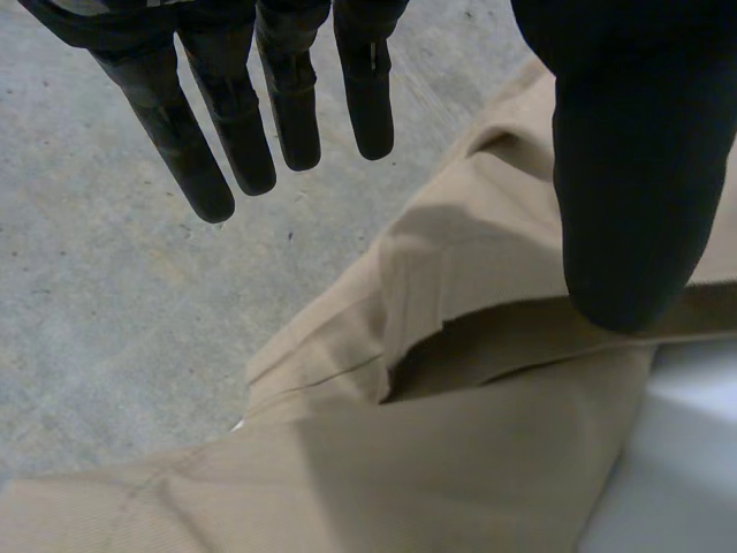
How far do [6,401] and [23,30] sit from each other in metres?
0.318

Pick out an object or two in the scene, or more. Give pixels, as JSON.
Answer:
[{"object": "shorts", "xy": [461, 381]}]

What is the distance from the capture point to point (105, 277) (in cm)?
40.4

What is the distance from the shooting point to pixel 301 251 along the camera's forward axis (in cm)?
45.0

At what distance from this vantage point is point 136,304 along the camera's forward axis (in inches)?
16.19

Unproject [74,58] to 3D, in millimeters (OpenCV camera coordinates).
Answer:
(-259, -195, 392)

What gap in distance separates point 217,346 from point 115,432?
4.61 inches

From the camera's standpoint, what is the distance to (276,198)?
1.451 ft

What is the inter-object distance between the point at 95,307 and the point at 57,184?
111 mm

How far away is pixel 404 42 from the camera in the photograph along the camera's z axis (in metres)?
0.472

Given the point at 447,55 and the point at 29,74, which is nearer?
the point at 29,74

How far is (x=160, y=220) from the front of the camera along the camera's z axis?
0.415 m

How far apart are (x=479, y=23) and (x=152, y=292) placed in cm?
44.4

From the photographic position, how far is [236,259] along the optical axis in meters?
0.434

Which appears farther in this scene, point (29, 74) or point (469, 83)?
point (469, 83)

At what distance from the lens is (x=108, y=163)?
40.2 cm

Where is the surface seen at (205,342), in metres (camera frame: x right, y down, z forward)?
(-0.156, 0.059, 0.428)
